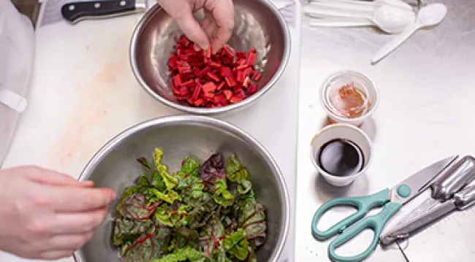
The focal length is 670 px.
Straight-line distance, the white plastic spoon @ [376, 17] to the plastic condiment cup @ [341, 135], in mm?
182
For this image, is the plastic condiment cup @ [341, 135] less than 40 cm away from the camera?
no
